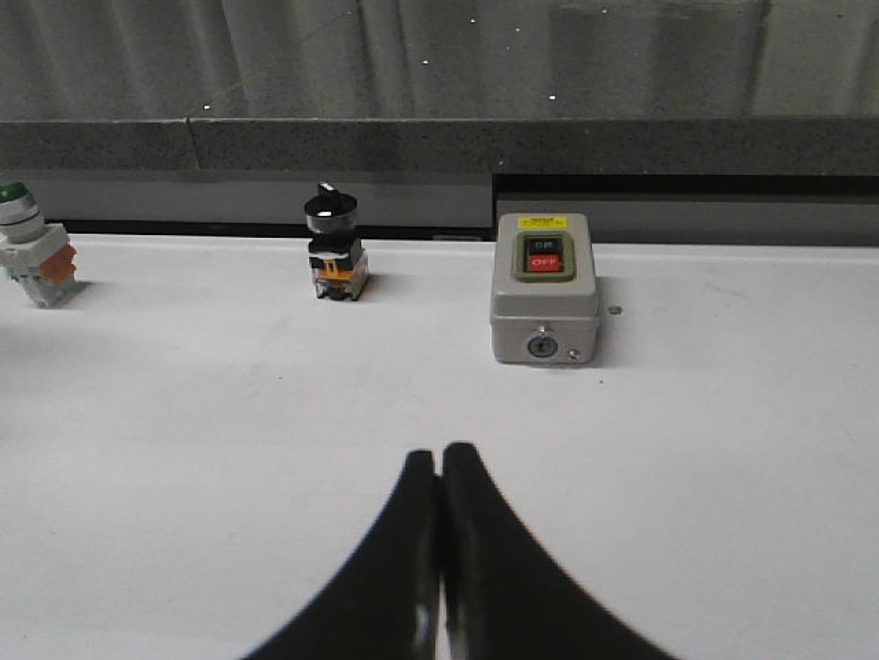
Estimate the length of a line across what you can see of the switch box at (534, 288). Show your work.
Physical size: about 5.5 cm
Edge pixels: (492, 288), (596, 288)
Apparent size = 596 - 492 = 104 px
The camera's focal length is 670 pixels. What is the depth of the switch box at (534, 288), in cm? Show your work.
Depth = focal length * physical size / apparent size = 670 * 5.5 / 104 = 35.4 cm
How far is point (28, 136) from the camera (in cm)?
52.1
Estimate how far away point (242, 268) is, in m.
0.504
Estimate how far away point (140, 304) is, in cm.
47.1
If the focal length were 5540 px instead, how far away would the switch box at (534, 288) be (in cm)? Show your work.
Depth = focal length * physical size / apparent size = 5540 * 5.5 / 104 = 293.0 cm
